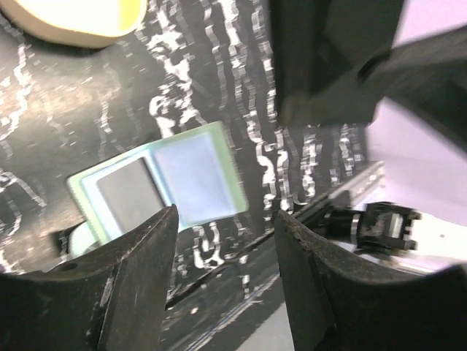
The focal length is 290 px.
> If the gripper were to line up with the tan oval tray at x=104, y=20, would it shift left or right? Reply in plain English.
To bring the tool in line with the tan oval tray at x=104, y=20, nudge it left.
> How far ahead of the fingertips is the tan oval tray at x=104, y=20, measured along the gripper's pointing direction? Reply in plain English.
The forward offset of the tan oval tray at x=104, y=20 from the gripper's fingertips along the gripper's pointing direction is 19.0 centimeters.
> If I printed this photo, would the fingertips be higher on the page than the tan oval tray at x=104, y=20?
No.
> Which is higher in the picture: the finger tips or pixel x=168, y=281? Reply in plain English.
The finger tips are higher in the picture.
